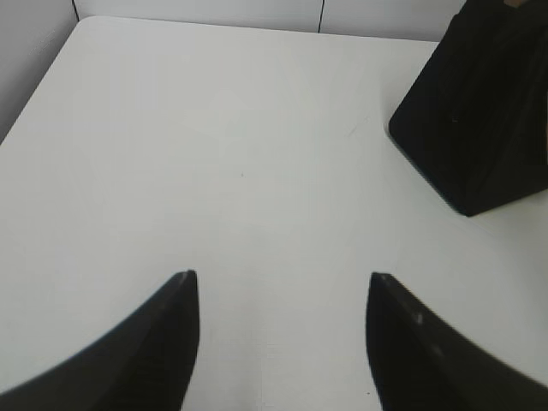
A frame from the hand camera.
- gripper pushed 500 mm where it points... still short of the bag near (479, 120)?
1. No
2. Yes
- 1.
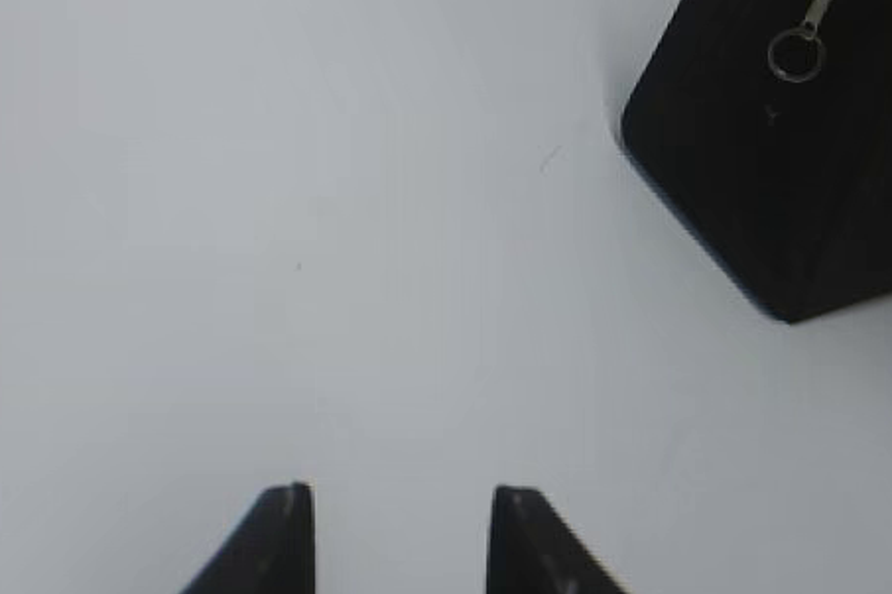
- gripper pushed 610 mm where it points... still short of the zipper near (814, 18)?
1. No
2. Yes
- 1.
